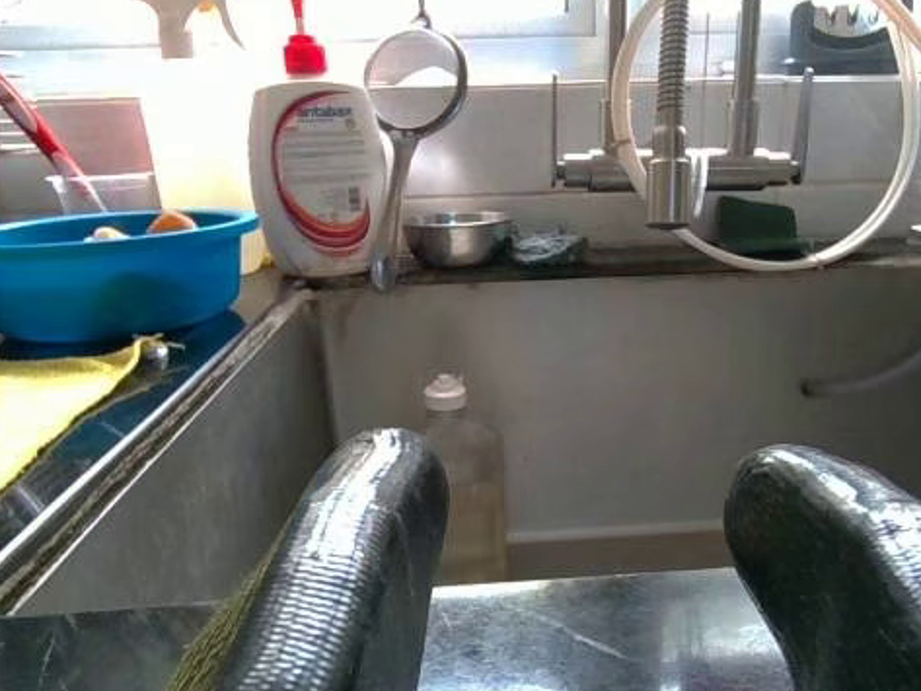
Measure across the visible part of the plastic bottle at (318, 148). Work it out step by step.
True span ≈ 15.7 cm
Edges: (318, 43), (318, 275)
Apparent span = 275 - 43 = 232 px
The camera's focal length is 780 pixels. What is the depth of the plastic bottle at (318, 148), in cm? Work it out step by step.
Distance = focal length · true span / apparent span = 780 · 15.7 / 232 = 52.8 cm
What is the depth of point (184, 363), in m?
0.381
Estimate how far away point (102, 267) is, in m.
0.390
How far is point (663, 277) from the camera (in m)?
0.584
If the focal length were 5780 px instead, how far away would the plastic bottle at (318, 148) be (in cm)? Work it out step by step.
Distance = focal length · true span / apparent span = 5780 · 15.7 / 232 = 391.1 cm
